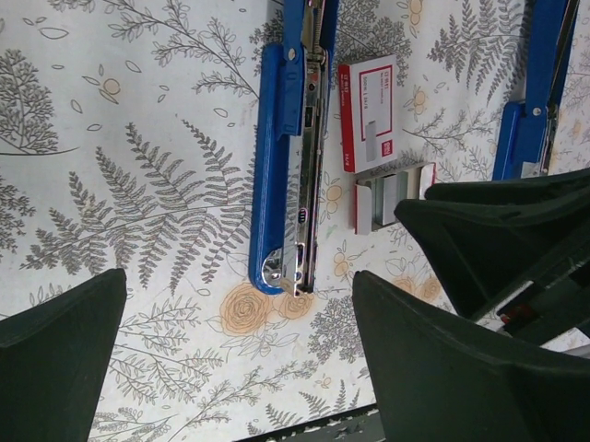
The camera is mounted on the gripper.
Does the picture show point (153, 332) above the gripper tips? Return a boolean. False
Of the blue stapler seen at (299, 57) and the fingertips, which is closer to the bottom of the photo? The fingertips
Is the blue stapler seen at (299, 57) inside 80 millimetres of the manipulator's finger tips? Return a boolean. False
